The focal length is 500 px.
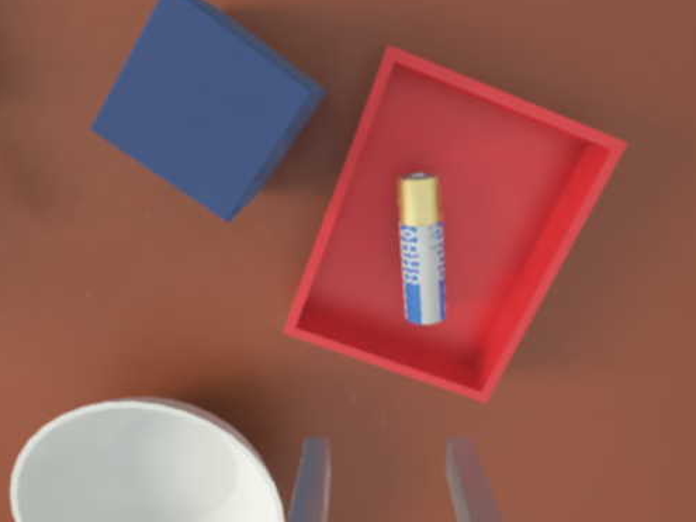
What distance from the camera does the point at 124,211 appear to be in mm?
234

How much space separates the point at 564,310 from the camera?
0.791ft

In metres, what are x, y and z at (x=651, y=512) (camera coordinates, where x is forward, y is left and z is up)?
(0.278, -0.170, -0.141)

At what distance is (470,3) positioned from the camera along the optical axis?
0.200m

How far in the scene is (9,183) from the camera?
0.760ft

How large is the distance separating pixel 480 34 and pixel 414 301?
0.374 ft

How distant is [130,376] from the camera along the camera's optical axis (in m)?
0.262

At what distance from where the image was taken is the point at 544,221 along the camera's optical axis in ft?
0.737

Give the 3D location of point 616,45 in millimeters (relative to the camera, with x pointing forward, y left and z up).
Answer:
(203, -109, 87)

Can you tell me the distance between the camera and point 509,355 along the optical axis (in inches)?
8.76

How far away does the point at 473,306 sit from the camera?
23.9 cm
